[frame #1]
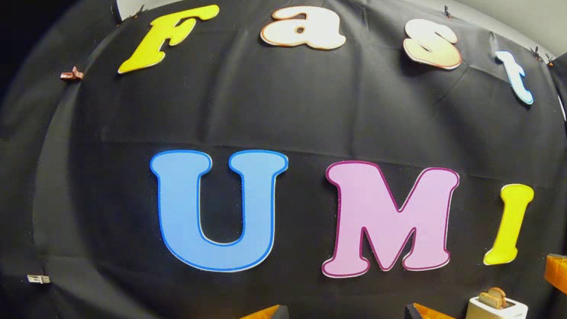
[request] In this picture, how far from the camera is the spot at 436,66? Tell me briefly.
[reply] Roughly 23.4 inches.
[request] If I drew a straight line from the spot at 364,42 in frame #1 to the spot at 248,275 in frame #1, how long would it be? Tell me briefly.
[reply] It comes to 30.3 inches.
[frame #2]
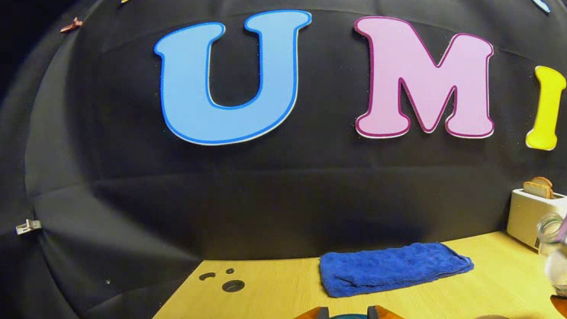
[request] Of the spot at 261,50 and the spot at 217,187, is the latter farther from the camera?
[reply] yes
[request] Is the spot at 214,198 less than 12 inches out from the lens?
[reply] no
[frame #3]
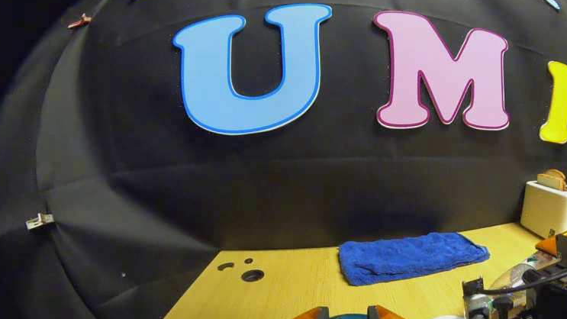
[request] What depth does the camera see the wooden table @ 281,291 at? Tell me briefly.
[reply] I'd say 16.9 inches.
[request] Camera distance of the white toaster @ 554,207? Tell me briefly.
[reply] Looks like 12.7 inches.
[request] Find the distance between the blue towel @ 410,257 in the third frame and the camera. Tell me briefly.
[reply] Roughly 17.9 inches from the viewpoint.
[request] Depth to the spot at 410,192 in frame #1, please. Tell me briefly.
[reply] Estimated at 21.3 inches.
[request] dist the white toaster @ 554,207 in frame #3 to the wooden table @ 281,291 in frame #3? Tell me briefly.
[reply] Straight line: 28.5 inches.
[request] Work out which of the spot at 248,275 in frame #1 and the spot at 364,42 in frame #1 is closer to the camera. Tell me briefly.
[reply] It looks like the spot at 248,275 in frame #1 is nearer.
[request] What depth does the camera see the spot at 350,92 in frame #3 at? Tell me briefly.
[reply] I'd estimate 18.5 inches.
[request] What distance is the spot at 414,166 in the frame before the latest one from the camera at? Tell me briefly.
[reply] 19.4 inches, roughly.
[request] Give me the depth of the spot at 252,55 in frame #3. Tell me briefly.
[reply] 18.1 inches or so.
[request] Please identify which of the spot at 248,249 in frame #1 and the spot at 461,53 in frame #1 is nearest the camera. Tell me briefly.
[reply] It looks like the spot at 248,249 in frame #1 is nearer.
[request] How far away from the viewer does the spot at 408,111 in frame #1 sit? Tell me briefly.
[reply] Estimated at 22.7 inches.
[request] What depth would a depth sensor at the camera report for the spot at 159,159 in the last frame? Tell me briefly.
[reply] Its depth is about 21.4 inches.
